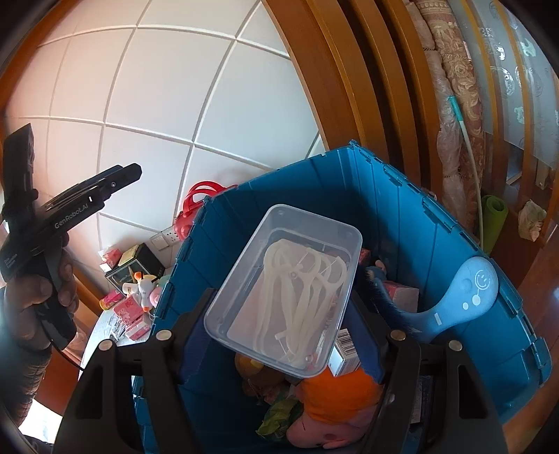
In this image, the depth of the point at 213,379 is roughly 10.8 in.
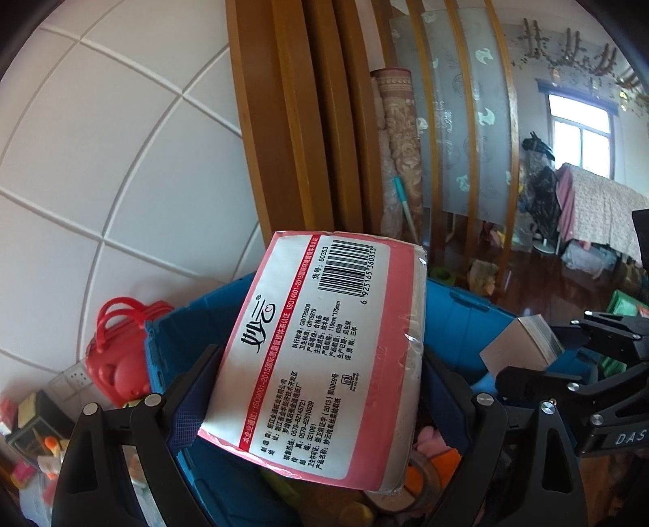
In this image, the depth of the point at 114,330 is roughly 17.2 in.
